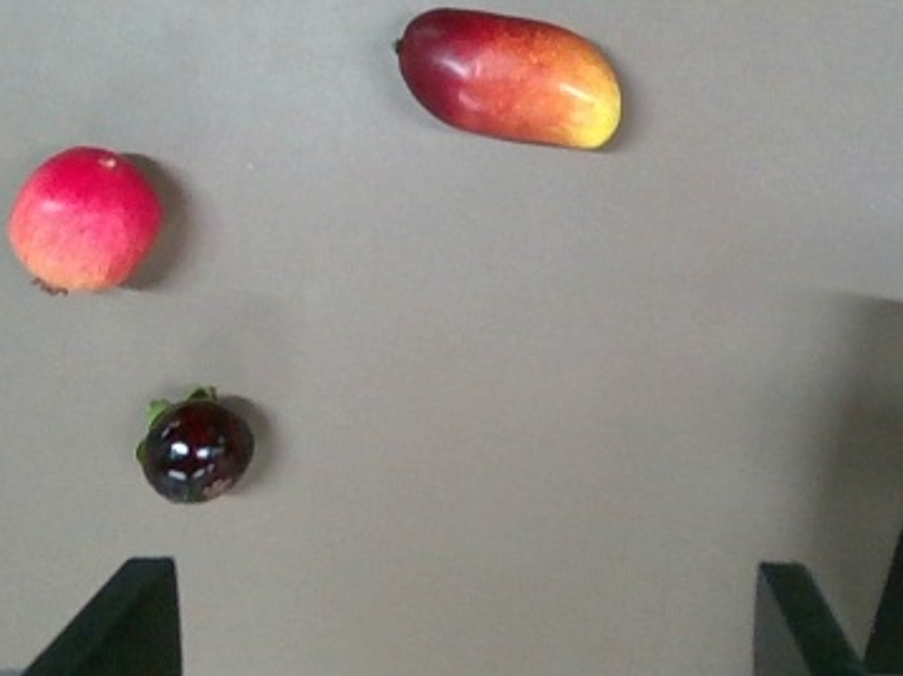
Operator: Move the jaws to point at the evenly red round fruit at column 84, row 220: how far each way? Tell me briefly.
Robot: Approximately 0.227 meters to the left and 0.043 meters up.
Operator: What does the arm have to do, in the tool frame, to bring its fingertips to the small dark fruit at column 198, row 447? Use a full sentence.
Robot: You'd move 0.175 meters to the left, 0.086 meters down and 0.375 meters forward.
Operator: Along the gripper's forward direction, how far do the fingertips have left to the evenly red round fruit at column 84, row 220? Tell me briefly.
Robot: About 0.360 meters, forward only.
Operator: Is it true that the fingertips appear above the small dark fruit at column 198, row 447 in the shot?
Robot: No.
